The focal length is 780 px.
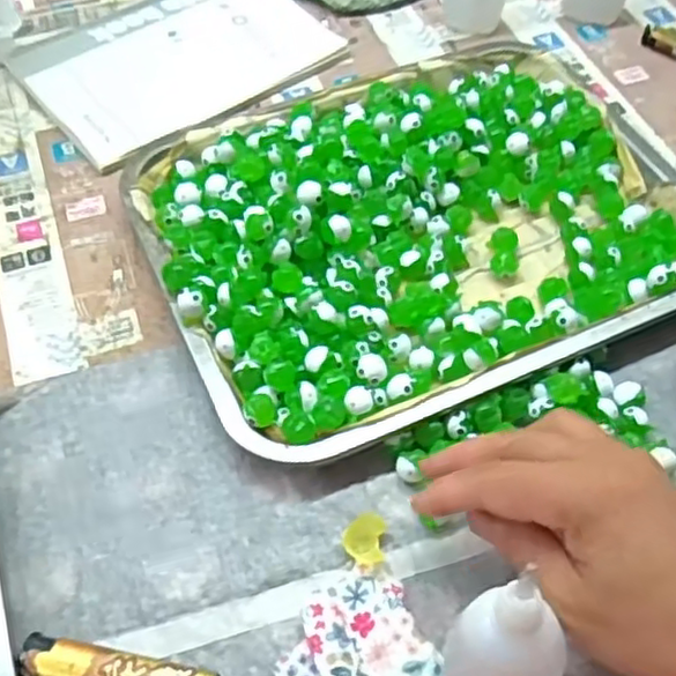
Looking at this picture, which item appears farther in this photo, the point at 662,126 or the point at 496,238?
the point at 662,126

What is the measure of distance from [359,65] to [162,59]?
0.135 metres

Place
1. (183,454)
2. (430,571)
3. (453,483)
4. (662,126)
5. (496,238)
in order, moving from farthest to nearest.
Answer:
1. (662,126)
2. (496,238)
3. (183,454)
4. (430,571)
5. (453,483)

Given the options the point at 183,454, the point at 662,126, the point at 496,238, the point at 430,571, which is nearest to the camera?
the point at 430,571

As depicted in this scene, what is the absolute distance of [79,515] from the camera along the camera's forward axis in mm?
361

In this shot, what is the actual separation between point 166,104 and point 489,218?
22.4 centimetres

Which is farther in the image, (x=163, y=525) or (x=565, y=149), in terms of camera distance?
(x=565, y=149)

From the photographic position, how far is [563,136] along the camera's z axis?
0.487 meters

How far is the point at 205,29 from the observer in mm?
567

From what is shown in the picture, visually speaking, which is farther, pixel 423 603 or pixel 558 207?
pixel 558 207

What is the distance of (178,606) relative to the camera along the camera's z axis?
13.16 inches

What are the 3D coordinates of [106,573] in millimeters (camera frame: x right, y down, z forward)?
(-102, 104, 344)

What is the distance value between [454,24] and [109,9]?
0.255 meters

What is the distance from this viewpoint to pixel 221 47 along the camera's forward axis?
21.95 inches

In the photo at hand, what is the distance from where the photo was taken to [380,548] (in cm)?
34.7

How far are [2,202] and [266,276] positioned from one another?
0.182 meters

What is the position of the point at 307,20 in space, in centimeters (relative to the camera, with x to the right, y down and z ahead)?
(-2.1, -23.0, 57.8)

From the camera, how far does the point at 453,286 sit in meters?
0.424

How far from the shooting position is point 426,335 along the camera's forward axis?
40.5 cm

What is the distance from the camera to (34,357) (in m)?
0.416

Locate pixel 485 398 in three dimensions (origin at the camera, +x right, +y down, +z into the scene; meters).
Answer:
(0.073, 0.030, 0.379)

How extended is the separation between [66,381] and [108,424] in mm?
36

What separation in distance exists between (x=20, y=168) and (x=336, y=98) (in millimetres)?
204
